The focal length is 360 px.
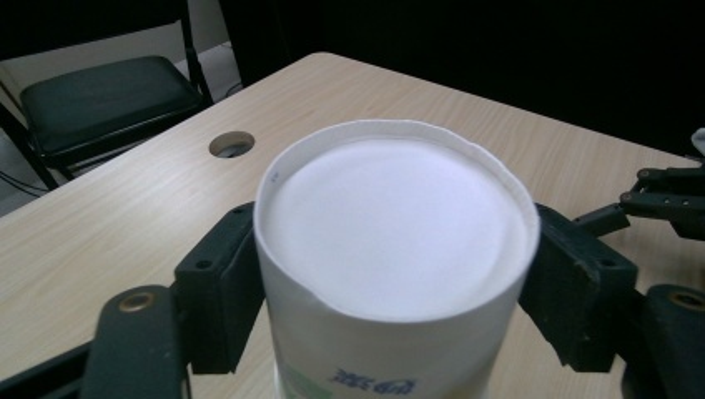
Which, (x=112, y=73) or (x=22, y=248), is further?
(x=112, y=73)

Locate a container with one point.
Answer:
[391, 250]

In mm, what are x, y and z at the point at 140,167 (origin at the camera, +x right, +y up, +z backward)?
(-218, 34, -368)

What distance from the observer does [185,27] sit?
0.873m

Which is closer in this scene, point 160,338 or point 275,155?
point 160,338

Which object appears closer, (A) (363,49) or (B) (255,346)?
(B) (255,346)

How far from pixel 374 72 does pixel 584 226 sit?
34.1cm

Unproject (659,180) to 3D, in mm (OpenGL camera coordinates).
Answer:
(219, 14, -255)

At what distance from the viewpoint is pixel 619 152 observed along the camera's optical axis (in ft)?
1.233

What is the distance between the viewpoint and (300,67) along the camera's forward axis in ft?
1.727

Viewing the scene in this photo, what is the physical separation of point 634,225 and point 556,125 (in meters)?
0.153

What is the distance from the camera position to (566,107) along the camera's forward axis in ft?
2.733

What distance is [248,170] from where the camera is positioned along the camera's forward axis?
36.2 centimetres

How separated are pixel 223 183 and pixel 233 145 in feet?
0.209

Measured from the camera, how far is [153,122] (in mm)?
897

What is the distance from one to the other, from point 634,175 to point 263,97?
42.1 centimetres

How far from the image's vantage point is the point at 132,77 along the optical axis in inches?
39.40

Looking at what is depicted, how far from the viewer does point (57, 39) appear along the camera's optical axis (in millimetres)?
708
